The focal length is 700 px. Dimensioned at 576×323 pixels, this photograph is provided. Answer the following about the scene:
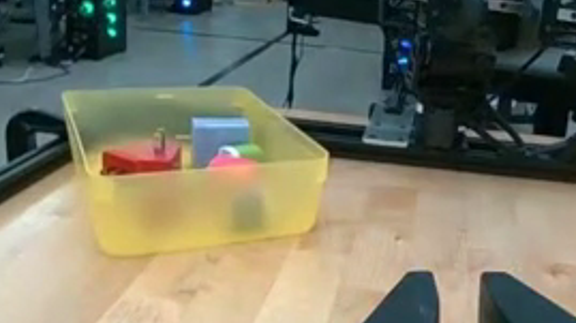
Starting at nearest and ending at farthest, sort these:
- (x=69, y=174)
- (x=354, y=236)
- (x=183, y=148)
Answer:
(x=354, y=236), (x=69, y=174), (x=183, y=148)

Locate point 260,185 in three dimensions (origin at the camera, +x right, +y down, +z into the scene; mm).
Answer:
(-20, 18, 544)

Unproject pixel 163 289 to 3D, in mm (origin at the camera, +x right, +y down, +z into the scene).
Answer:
(-83, 88, 490)

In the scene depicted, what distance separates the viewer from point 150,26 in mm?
5409

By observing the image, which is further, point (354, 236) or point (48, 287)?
point (354, 236)

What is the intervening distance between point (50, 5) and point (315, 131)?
417.7cm

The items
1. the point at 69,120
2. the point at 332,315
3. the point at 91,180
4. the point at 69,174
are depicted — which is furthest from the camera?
the point at 69,174

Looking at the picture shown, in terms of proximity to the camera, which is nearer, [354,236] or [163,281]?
[163,281]

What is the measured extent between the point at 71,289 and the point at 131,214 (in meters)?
0.065

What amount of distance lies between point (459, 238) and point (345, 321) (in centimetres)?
16.8

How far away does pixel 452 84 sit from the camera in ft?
2.406

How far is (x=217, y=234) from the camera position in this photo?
55.0 centimetres

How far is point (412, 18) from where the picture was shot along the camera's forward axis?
1.900ft

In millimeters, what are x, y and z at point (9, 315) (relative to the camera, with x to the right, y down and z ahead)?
(-170, 96, 457)

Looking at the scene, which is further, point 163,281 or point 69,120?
point 69,120

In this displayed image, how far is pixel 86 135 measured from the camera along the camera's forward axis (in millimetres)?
730

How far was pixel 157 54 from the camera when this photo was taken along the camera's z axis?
180.84 inches

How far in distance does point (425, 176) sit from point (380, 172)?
48mm

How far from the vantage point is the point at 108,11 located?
473.1 cm

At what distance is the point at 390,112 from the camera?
2.778 feet

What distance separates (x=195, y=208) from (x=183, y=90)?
0.849 feet

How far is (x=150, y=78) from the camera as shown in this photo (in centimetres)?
395.0

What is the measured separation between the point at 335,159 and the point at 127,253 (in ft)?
0.965
